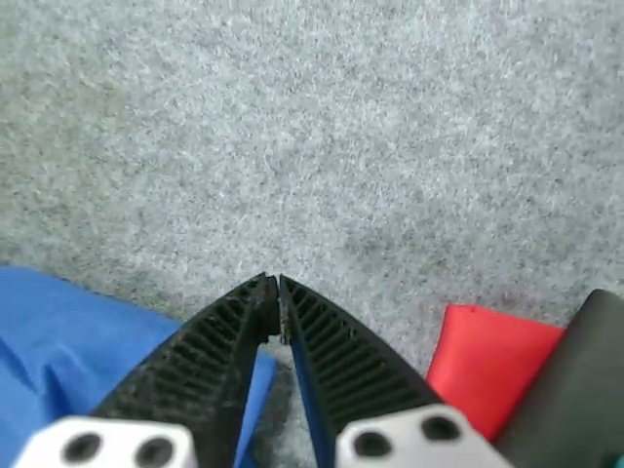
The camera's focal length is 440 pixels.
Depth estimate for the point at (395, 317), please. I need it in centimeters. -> Estimated at 16.3 cm.
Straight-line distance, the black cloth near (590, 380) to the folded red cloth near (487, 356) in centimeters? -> It comes to 3.0 cm.
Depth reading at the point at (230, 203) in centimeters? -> Maybe 16.1 cm.
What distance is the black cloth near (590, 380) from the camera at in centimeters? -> Maybe 13.4 cm.
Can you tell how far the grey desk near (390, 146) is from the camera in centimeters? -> 15.9 cm, roughly.
